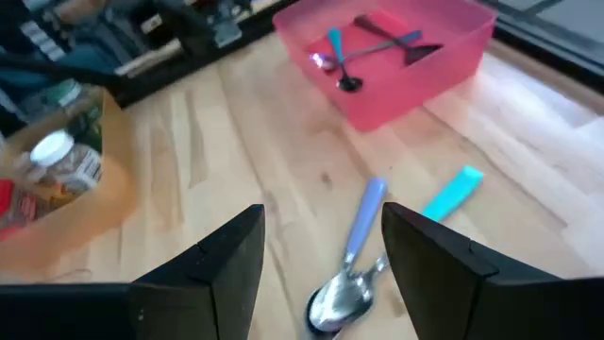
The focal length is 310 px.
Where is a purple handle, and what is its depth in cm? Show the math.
Location: (376, 189)
Opposite edges: (344, 264), (381, 178)
Size in the image = sqrt((381 - 344)^2 + (264 - 178)^2) = 94 px
True size: about 9.4 cm
Distance from the camera = focal length * true size / size in the image = 310 * 9.4 / 94 = 31.0 cm
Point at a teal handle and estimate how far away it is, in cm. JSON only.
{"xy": [462, 185], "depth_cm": 28.4}
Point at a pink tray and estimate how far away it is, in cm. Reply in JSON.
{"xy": [454, 22], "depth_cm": 38.4}
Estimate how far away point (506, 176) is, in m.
0.290
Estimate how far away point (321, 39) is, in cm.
52.2
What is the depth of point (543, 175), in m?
0.281
